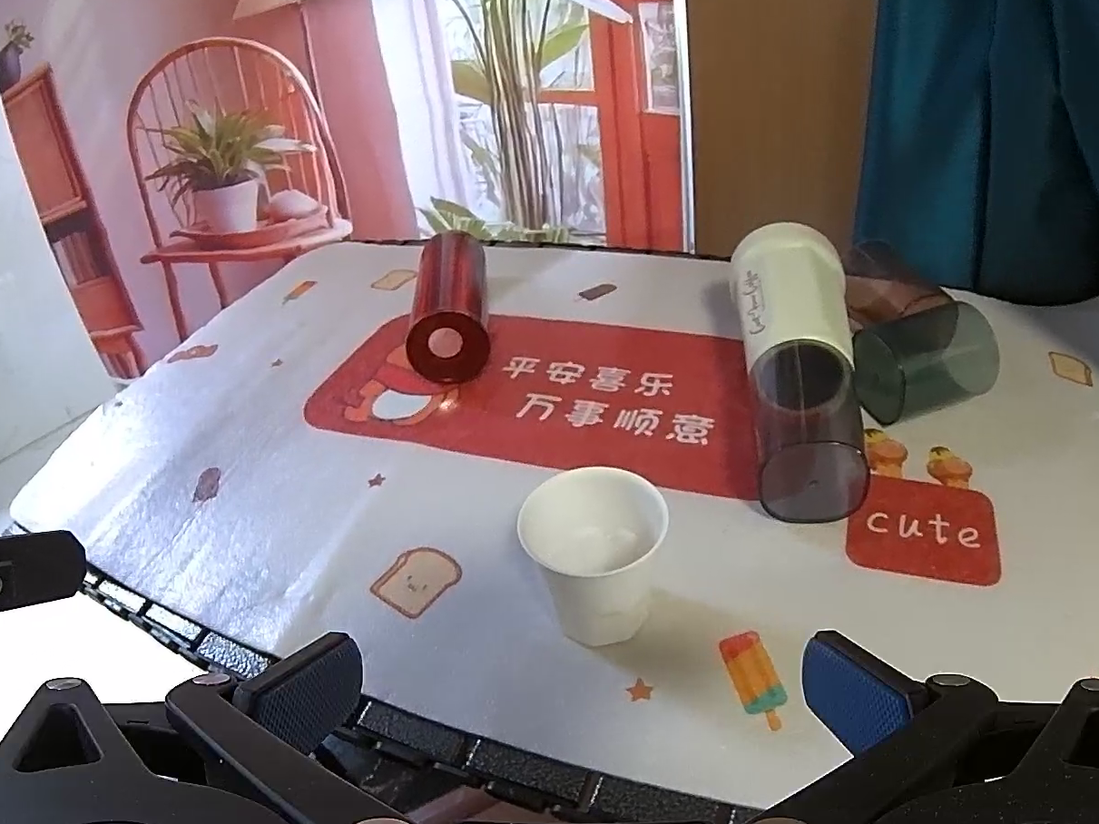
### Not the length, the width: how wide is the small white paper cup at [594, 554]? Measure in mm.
59 mm.

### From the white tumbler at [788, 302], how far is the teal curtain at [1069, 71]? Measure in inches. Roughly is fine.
12 in.

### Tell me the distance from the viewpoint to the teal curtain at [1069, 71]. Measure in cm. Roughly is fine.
33 cm.

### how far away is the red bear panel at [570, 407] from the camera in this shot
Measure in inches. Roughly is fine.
18 in.

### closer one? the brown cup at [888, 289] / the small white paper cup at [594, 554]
The small white paper cup.

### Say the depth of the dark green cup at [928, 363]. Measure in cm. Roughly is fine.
39 cm.

